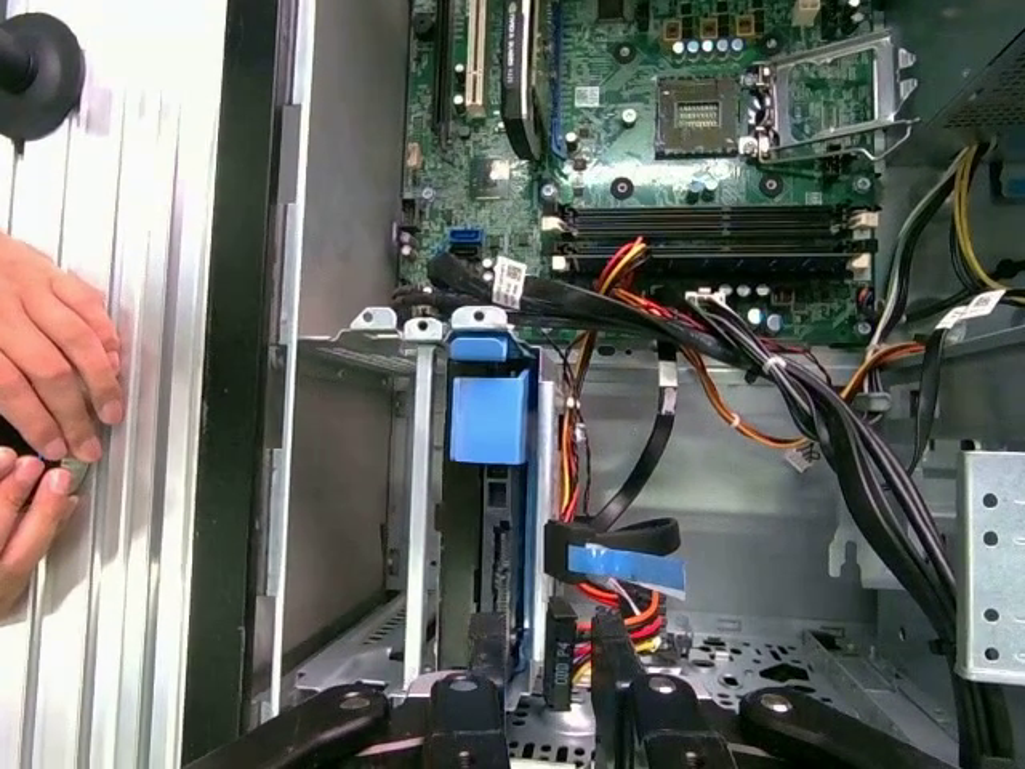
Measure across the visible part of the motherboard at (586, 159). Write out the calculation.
Physical size ≈ 24.3 cm
Edge pixels: (405, 151), (875, 174)
Size in pixels = √((875 - 405)² + (174 - 151)²) = 471 px
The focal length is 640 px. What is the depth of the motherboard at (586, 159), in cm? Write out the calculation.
Depth = focal length · physical size / size in pixels = 640 · 24.3 / 471 = 33.0 cm
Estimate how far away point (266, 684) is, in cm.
19.2
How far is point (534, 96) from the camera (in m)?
0.28
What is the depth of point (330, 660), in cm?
22.7
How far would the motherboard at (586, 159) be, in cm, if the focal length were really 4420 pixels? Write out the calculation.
Depth = focal length · physical size / size in pixels = 4420 · 24.3 / 471 = 228.0 cm
